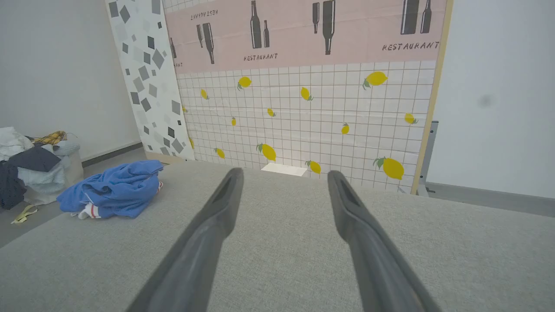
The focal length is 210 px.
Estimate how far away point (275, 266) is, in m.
0.272
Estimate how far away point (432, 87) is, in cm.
72.1
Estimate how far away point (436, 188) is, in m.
0.977
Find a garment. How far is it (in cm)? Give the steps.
Pixel: (113, 189)
Endpoints: (59, 203), (162, 184)
Apparent span = √((162 - 59)² + (203 - 184)²) = 105 px
True span ≈ 20.5 cm
Distance = focal length · true span / apparent span = 210 · 20.5 / 105 = 41.0 cm
